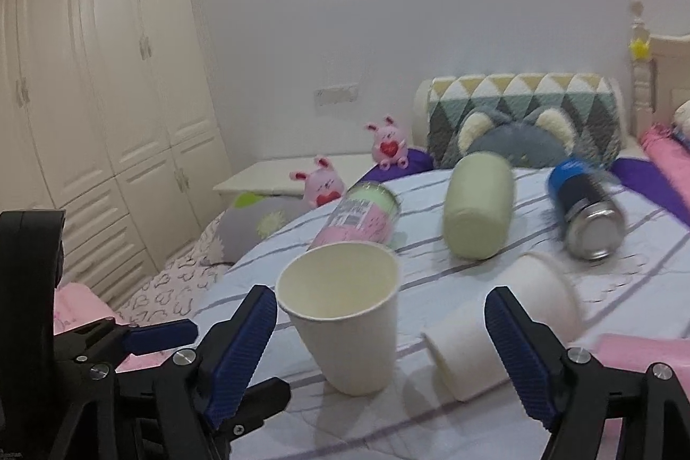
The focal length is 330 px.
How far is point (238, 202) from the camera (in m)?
1.310
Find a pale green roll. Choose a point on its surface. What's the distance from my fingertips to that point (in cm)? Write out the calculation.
Where the fingertips would meet: pixel (382, 296), depth ≈ 12.9 cm
Pale green roll: pixel (480, 190), depth ≈ 30.0 cm
Ahead = object depth - fingertip depth = 30.0 - 12.9 = 17.1 cm
Right of the fingertips ≈ 9.5 cm
Down from the fingertips ≈ -5.1 cm
Distance = √(ahead² + right² + down²) = √(17.1² + 9.5² + (-5.1)²) = 20.2 cm
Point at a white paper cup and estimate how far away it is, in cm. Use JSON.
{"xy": [336, 293], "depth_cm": 20.4}
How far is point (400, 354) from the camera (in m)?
0.219
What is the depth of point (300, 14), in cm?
128.3
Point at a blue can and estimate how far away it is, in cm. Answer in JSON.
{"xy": [593, 226], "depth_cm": 24.2}
